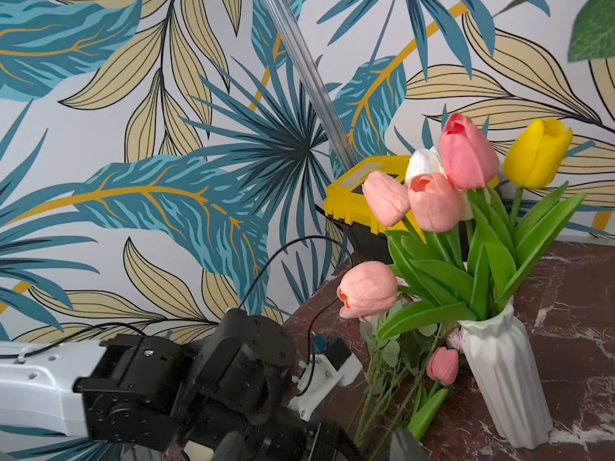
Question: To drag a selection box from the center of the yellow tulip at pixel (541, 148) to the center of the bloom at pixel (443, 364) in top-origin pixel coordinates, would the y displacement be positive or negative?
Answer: positive

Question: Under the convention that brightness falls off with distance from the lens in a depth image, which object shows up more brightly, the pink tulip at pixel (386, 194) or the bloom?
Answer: the pink tulip

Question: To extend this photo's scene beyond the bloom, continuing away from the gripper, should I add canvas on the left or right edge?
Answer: right

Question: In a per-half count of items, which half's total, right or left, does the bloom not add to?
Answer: left

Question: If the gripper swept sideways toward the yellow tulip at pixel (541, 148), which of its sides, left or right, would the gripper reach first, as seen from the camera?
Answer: left

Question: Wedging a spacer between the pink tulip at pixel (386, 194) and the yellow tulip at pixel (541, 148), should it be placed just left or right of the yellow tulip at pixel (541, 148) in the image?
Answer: left

